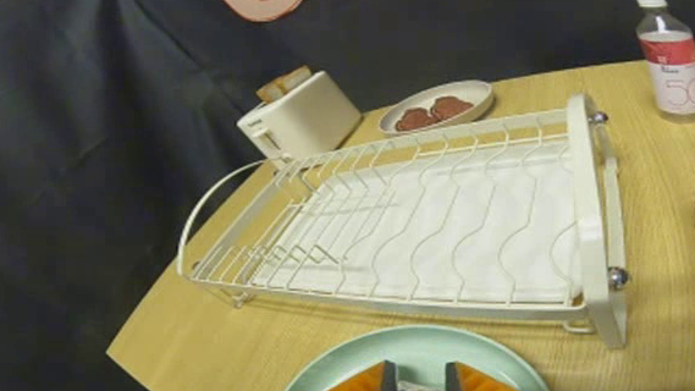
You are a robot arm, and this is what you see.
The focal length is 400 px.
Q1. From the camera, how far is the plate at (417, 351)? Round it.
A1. 26 cm

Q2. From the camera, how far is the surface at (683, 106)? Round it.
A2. 31 cm

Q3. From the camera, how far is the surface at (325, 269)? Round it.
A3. 45 cm

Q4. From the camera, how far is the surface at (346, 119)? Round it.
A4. 79 cm

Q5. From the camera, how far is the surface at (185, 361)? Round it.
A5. 47 cm

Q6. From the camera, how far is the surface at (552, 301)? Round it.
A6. 25 cm

